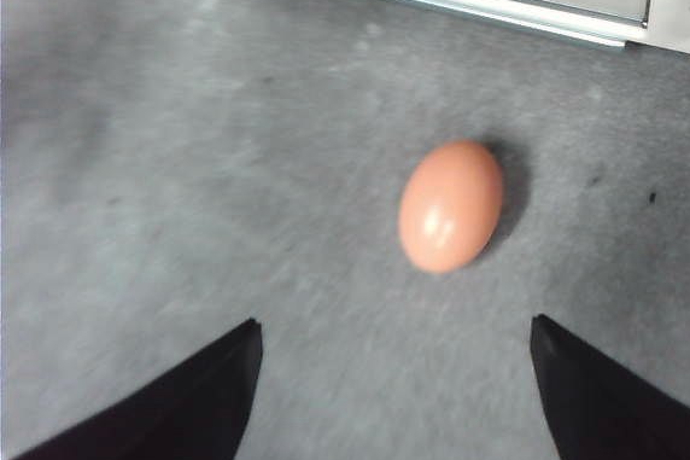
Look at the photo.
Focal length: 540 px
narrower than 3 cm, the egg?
No
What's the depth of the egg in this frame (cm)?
22.7 cm
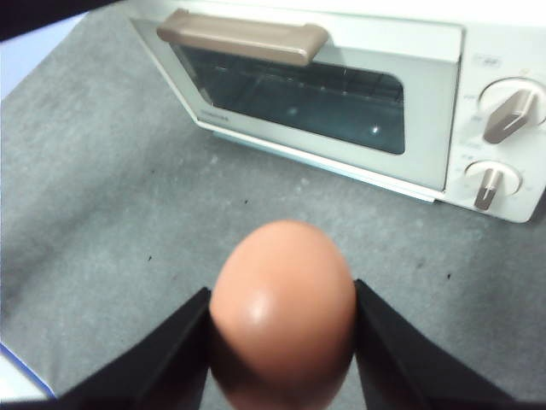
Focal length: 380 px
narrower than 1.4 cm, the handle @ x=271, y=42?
No
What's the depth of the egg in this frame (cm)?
9.3 cm
